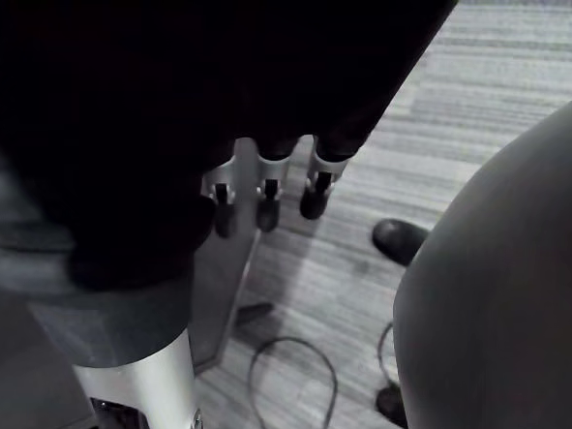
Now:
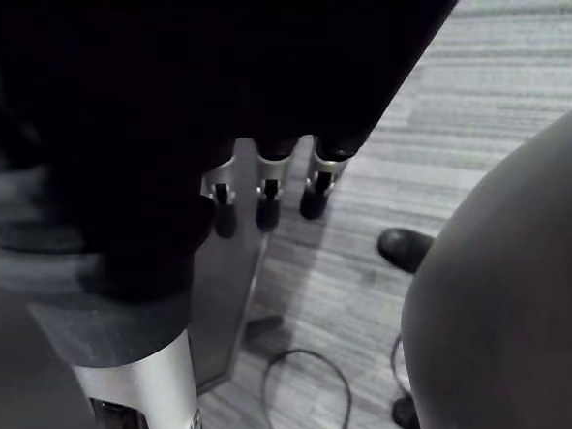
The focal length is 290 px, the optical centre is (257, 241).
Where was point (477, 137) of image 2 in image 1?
[479, 130]
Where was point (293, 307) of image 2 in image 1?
[284, 295]
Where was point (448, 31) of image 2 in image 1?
[457, 17]
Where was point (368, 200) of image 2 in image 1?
[365, 190]
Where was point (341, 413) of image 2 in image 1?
[326, 400]
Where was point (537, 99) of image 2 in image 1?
[542, 93]
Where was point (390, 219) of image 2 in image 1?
[386, 209]
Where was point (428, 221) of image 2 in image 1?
[423, 213]
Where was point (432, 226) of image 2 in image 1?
[427, 218]
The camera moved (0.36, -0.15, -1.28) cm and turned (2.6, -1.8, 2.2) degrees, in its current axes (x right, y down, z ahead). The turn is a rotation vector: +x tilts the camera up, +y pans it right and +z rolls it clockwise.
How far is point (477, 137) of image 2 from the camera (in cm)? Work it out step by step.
Match in image 1: (479, 130)
Lens distortion: small
With the camera's turn undone = (479, 130) rotated by (-2.6, 1.8, -2.2) degrees = (486, 134)
Disparity in x = 486 - 477 = 9 px, too small to triangulate
Estimated depth ≈ 49.1 cm
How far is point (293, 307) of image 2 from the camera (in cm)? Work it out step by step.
Match in image 1: (284, 295)
Lens distortion: small
With the camera's turn undone = (284, 295) rotated by (-2.6, 1.8, -2.2) degrees = (296, 308)
Disparity in x = 296 - 293 = 3 px, too small to triangulate
Estimated depth ≈ 64.0 cm
